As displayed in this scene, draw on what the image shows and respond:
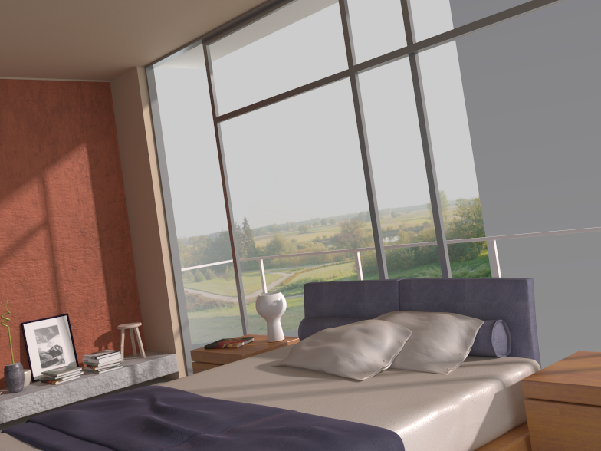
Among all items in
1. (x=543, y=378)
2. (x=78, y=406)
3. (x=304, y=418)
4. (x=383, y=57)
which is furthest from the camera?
(x=383, y=57)

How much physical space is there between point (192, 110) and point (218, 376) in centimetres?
2041

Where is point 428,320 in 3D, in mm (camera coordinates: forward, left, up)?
(3696, -685, -509)

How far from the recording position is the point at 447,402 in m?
2.90

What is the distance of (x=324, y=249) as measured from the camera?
23.8 meters

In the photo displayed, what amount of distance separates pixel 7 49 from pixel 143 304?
2889mm

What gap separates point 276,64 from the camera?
2371cm

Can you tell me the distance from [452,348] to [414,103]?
21.3 metres

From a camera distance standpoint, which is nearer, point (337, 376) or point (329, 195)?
point (337, 376)

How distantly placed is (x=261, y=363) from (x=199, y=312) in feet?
64.8

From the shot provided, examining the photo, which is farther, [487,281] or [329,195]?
[329,195]

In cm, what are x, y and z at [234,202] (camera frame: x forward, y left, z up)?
(2361, 229, 82)

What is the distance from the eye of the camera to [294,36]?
23740 mm

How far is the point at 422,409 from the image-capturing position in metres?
2.83

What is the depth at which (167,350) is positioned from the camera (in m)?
6.82

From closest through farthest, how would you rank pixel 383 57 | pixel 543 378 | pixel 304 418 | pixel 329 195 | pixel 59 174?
pixel 304 418, pixel 543 378, pixel 383 57, pixel 59 174, pixel 329 195

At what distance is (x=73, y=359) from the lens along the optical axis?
21.3ft

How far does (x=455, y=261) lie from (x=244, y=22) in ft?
64.3

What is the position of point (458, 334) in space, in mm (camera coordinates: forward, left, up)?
(3563, -808, -556)

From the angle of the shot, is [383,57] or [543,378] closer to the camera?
[543,378]

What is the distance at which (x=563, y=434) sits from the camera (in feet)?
9.75

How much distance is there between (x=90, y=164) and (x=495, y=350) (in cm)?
477

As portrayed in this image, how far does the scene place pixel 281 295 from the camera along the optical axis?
4.90 meters
